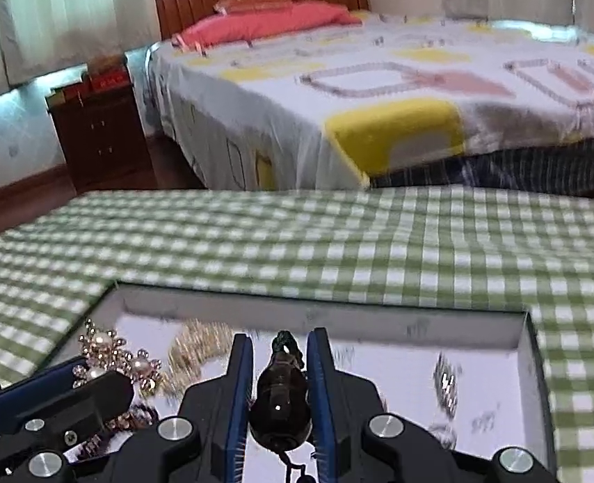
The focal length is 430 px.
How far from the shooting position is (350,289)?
0.353 meters

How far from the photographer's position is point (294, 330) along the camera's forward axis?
0.312m

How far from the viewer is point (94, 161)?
2018 mm

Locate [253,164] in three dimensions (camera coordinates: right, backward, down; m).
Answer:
(-0.081, -0.793, -0.145)

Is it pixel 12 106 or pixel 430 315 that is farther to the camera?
pixel 12 106

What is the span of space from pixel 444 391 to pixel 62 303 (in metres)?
0.359

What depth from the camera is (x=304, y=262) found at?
0.389m

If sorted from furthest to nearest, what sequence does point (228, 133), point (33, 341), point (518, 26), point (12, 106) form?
point (12, 106)
point (518, 26)
point (228, 133)
point (33, 341)

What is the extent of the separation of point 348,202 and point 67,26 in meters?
2.214

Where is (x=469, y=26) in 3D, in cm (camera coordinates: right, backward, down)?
(77.8, -161.3, -94.9)

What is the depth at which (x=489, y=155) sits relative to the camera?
0.620 m

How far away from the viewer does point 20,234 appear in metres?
0.537

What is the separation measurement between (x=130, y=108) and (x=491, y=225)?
1980 millimetres

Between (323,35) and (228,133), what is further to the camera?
(323,35)

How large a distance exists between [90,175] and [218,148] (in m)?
1.354

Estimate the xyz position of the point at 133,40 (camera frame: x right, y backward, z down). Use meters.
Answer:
(-0.896, -2.052, -1.120)

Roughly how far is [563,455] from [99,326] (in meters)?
0.352

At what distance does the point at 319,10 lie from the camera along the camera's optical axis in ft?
6.664

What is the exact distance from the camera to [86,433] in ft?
0.396

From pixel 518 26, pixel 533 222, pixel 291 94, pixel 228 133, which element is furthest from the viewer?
pixel 518 26

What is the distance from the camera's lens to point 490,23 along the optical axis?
1.625 meters

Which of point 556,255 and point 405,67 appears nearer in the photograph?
point 556,255

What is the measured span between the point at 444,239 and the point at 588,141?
62.7 cm
